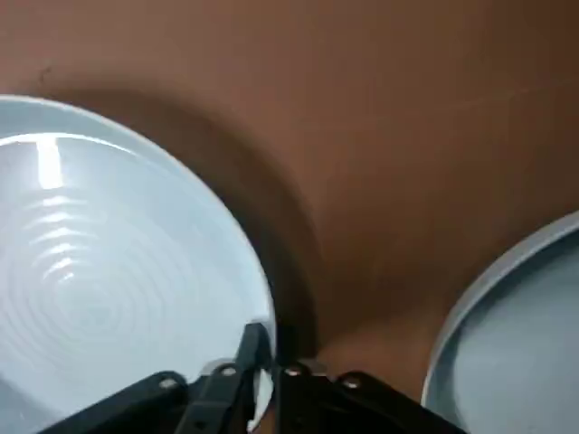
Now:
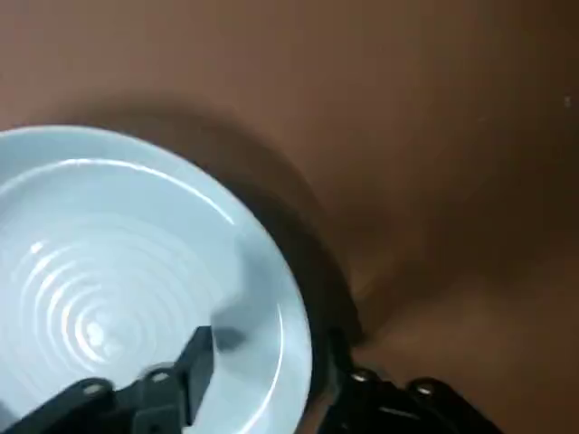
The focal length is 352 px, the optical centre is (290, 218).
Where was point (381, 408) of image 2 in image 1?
on the gripper
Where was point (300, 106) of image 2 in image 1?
out of view
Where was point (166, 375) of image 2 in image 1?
on the gripper
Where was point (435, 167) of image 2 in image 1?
out of view
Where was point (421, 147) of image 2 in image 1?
out of view
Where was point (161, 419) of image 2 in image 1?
on the gripper
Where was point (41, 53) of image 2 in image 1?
out of view
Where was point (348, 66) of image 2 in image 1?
out of view
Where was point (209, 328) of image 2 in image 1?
on the gripper
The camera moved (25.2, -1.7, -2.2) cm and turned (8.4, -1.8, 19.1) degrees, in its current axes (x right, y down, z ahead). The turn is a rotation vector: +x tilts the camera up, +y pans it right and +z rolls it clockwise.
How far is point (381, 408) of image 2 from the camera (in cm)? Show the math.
Same point in image 1: it moves with the camera, so can't triangulate
Depth by eye ≈ 9.3 cm
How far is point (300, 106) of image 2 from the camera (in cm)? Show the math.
Same point in image 1: out of view, so can't triangulate
Depth by eye ≈ 14.0 cm
